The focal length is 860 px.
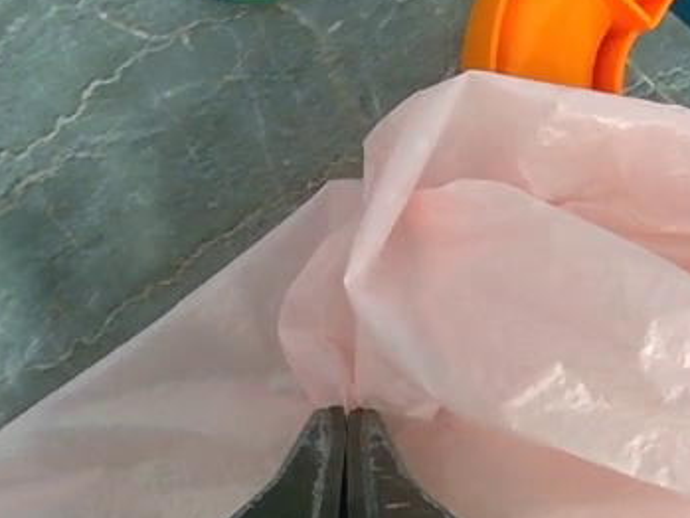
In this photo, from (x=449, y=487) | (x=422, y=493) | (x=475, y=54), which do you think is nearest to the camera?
(x=422, y=493)

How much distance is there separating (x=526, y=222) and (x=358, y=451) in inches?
1.62

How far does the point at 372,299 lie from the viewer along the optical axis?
0.408 ft

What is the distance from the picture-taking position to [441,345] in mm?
121

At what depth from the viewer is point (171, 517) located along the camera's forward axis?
0.501 ft

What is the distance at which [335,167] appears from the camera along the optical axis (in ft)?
0.577

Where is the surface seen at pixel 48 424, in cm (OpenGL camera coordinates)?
(-5.5, -3.1, -15.7)

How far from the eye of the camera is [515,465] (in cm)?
12.2

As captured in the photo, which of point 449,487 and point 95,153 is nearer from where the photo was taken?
point 449,487

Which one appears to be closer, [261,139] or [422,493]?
[422,493]

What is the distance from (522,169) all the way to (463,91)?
0.017 m

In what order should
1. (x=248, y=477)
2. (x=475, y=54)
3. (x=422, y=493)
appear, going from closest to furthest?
(x=422, y=493), (x=248, y=477), (x=475, y=54)

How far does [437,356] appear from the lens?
0.120 metres

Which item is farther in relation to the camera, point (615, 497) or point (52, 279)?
point (52, 279)

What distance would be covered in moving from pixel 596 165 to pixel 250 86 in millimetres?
68

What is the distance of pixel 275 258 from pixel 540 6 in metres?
0.074

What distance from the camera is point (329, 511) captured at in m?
0.097

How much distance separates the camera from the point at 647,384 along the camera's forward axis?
116 millimetres

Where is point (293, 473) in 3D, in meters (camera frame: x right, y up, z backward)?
(-0.007, -0.028, -0.108)

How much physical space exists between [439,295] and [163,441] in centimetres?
6.4

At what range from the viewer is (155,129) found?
0.535 feet

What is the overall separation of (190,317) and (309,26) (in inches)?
2.40

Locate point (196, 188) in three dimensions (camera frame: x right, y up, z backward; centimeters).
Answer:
(-2.8, 1.3, -16.7)
